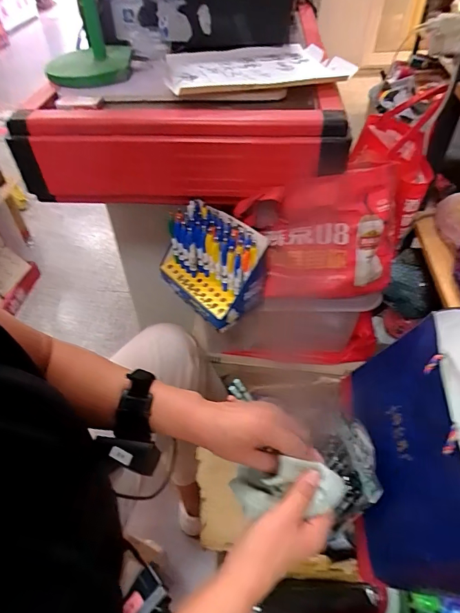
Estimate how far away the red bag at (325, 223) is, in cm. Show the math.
Edge pixels: (233, 213), (395, 213)
True span ~ 27.4 cm
Span in pixels = 395 - 233 = 162 px
Focal length ~ 400 px
Depth = focal length * true span / span in pixels = 400 * 27.4 / 162 = 67.7 cm
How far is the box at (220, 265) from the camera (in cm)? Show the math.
Edge pixels: (170, 227), (263, 287)
True span ~ 18.9 cm
Span in pixels = sqrt((263 - 170)**2 + (287 - 227)**2) = 111 px
Depth = focal length * true span / span in pixels = 400 * 18.9 / 111 = 68.1 cm
